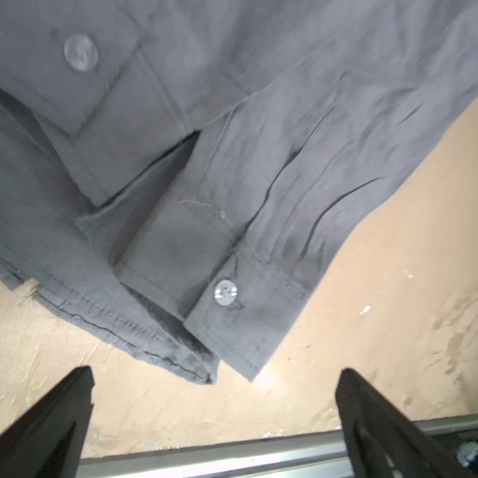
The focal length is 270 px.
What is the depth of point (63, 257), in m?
0.132
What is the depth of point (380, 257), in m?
0.211
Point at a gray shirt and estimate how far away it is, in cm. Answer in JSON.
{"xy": [155, 155], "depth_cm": 12.0}
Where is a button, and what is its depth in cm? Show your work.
Location: (81, 53)
Opposite edges: (67, 61), (93, 43)
Span in the image = √((93 - 67)² + (61 - 43)²) = 32 px
Physical span ≈ 1.2 cm
Distance from the camera = focal length · physical span / span in the image = 270 · 1.2 / 32 = 10.1 cm
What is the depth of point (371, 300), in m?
0.219
